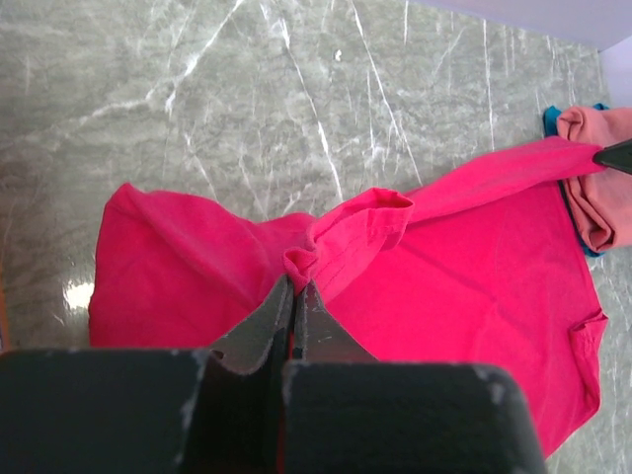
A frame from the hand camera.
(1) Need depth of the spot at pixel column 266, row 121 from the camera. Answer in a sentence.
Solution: The scene depth at the spot at pixel column 266, row 121 is 35.4 cm.
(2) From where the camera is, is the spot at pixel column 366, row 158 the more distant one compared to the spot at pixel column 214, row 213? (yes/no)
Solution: yes
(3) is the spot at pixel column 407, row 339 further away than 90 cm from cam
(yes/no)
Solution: no
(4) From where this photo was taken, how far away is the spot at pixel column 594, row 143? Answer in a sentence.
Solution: Measured from the camera, the spot at pixel column 594, row 143 is 53.5 cm away.
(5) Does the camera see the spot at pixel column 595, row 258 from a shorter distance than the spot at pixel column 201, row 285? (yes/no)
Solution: no
